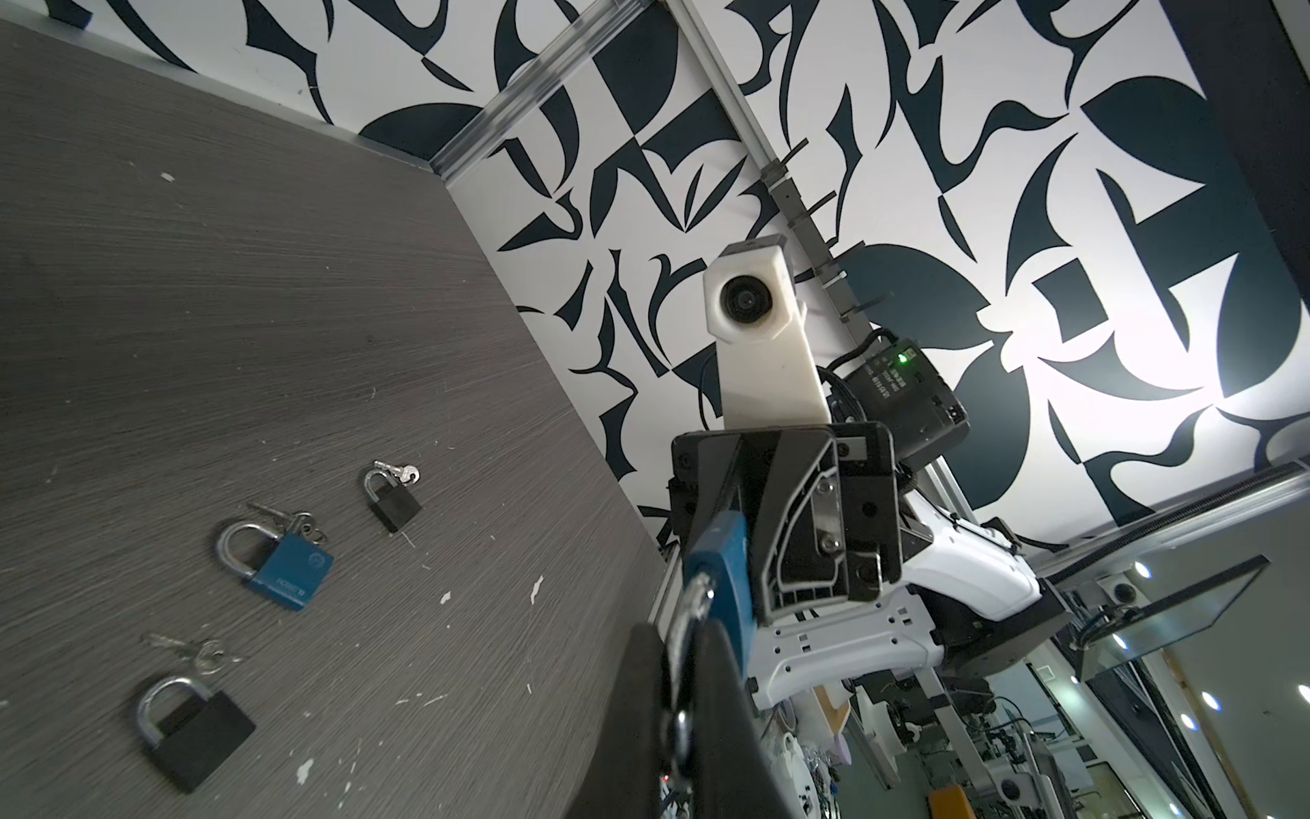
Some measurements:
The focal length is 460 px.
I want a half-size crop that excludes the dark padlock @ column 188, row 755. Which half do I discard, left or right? left
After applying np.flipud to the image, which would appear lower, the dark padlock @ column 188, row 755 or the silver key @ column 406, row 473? the silver key
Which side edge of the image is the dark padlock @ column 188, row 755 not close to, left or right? right
